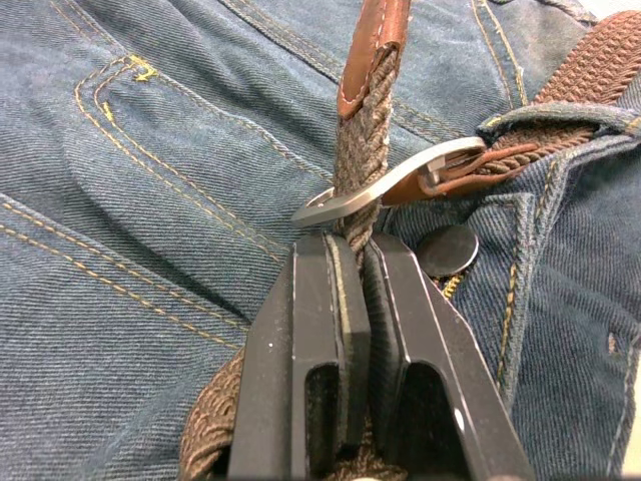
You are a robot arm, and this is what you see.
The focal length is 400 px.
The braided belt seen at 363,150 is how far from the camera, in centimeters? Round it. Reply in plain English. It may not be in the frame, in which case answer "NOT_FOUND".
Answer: The camera is separated from the braided belt seen at 363,150 by 8 cm.
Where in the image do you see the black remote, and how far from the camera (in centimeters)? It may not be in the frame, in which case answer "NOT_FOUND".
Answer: NOT_FOUND
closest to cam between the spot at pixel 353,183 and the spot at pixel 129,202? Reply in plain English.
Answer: Checking the spot at pixel 353,183 against the spot at pixel 129,202, the one with less depth is the spot at pixel 353,183.
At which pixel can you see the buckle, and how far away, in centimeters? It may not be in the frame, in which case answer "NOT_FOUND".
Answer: 386,186, 8 cm
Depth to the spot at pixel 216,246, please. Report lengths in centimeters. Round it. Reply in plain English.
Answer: The depth at the spot at pixel 216,246 is 11 cm.
